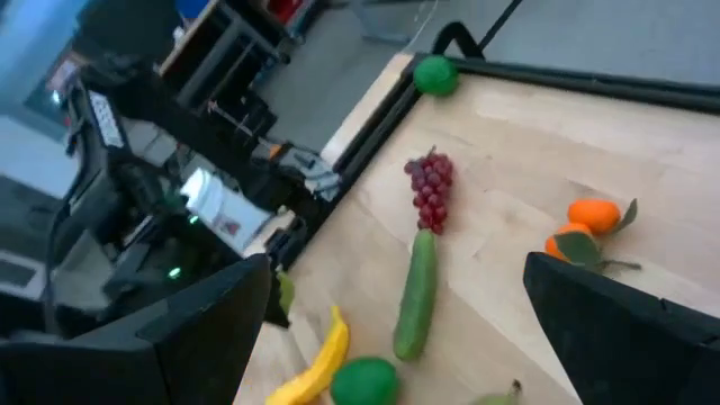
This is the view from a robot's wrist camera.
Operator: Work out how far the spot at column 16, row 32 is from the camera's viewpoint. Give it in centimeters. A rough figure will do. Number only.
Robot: 380
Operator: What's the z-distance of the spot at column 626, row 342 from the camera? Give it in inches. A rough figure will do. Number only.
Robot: 3
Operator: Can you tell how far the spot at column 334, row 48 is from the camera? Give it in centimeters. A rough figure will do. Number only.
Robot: 342
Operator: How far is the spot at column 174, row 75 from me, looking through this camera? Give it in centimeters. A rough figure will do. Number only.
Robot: 359
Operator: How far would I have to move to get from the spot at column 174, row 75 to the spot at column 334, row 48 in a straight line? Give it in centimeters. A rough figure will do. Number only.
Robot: 162
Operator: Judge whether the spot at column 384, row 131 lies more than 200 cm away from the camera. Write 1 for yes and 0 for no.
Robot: 0
